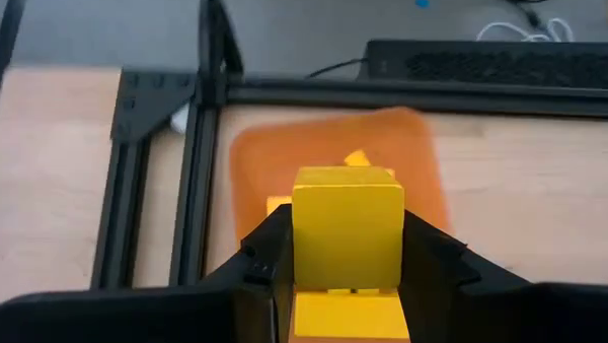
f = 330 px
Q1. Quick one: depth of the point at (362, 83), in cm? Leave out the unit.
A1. 26.3

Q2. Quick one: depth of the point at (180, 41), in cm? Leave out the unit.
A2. 124.9

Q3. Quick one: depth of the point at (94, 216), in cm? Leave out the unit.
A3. 26.2

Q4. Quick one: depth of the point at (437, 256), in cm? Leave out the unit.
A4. 7.2

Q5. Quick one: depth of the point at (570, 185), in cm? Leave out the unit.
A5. 26.2

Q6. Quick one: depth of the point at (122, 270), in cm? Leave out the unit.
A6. 23.5

